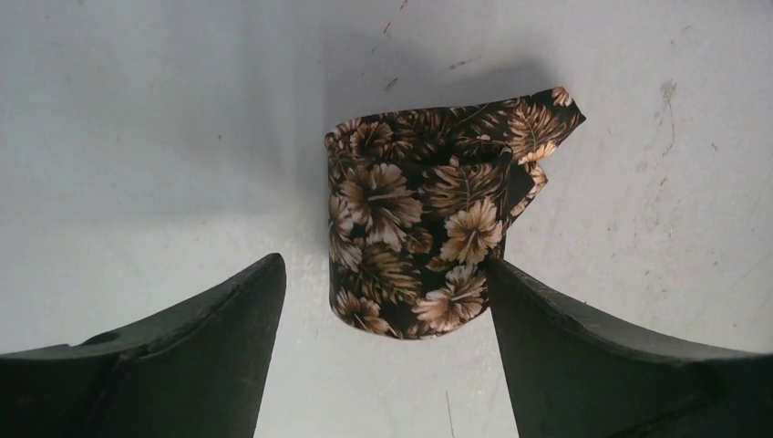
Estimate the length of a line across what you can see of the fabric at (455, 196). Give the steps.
Real size ≈ 8.7 cm
Opposite edges: (442, 108), (473, 317)
Size in pixels = √((473 - 442)² + (317 - 108)²) = 211 px
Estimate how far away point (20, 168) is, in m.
0.141
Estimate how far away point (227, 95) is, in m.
0.151
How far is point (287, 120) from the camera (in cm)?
16.0
